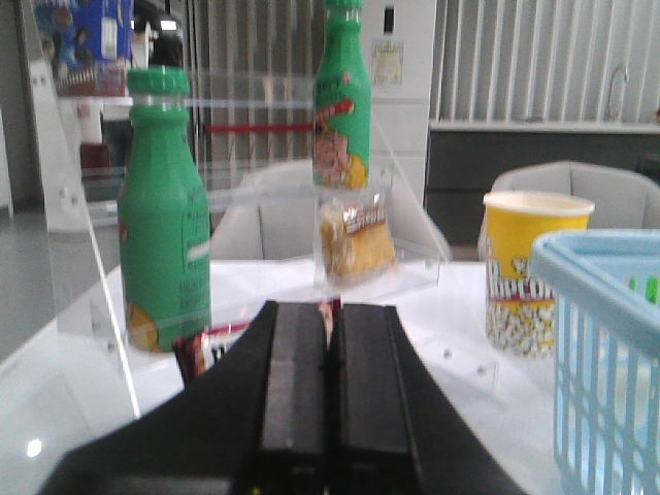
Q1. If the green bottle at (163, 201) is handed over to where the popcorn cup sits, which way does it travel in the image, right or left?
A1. Right

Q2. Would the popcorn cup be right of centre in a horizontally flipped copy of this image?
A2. No

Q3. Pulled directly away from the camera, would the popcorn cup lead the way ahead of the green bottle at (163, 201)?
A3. Yes

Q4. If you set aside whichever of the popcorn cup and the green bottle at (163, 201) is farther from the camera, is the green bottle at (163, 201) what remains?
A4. Yes

